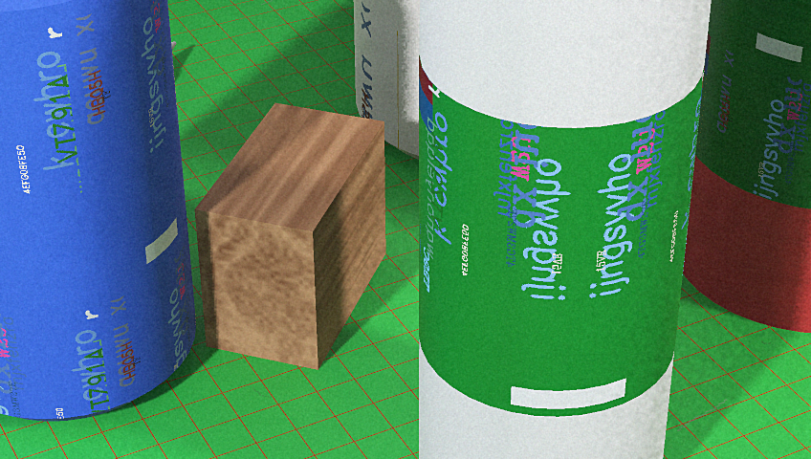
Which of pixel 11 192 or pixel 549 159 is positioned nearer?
pixel 549 159

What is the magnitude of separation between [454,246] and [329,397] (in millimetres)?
96

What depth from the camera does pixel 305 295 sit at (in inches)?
18.16

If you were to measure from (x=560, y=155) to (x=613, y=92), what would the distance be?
0.017m

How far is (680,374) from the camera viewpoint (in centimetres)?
47.2

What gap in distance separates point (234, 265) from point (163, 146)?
0.151 ft

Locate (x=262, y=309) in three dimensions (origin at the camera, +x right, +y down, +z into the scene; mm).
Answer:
(-37, 21, 469)

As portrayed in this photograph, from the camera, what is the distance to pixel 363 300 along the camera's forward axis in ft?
1.638

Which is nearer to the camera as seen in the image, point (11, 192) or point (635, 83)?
point (635, 83)

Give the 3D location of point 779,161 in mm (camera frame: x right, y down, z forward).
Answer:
(96, -18, 460)

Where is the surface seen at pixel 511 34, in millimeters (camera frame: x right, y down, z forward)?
(20, -38, 346)

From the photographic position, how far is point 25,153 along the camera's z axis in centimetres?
40.5

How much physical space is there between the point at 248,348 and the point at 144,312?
0.042 m

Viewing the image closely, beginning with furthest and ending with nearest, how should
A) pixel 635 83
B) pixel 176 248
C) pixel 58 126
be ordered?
pixel 176 248, pixel 58 126, pixel 635 83

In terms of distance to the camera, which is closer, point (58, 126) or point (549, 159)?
point (549, 159)

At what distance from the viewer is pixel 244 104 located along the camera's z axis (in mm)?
586

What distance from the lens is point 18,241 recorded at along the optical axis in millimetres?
418

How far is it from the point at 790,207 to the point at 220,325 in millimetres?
153

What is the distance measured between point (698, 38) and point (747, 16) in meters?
0.091

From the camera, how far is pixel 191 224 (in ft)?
1.739

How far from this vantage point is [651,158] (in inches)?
14.38

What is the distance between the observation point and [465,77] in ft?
1.176

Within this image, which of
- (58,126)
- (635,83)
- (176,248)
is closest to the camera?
(635,83)
